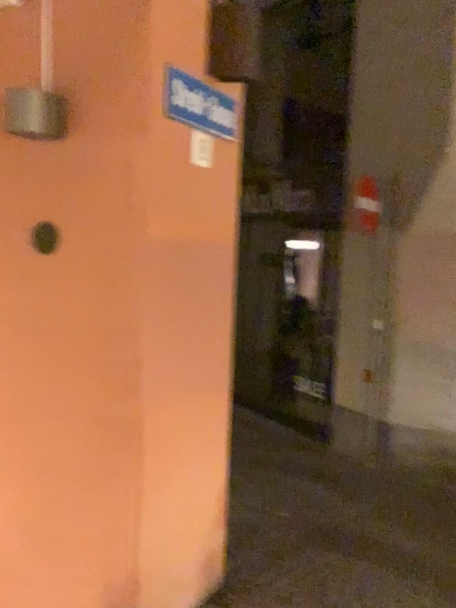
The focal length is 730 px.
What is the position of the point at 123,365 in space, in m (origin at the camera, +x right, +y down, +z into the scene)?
(-0.43, 0.25, 2.99)

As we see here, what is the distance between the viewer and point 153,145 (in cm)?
293

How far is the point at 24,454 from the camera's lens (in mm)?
3236

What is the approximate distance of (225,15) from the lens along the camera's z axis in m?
3.23

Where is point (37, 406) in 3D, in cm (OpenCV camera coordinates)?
(-83, 45, 319)

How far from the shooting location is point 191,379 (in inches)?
131

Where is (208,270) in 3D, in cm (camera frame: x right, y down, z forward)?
(-9, -15, 336)

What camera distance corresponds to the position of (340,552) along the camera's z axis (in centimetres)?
446

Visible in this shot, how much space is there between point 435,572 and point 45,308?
2781mm

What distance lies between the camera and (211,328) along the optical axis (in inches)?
137

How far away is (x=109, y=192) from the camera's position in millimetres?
2990

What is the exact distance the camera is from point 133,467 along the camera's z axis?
9.89ft

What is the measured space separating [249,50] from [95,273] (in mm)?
1312

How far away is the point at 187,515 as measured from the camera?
11.1ft

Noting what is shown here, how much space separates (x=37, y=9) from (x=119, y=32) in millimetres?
405
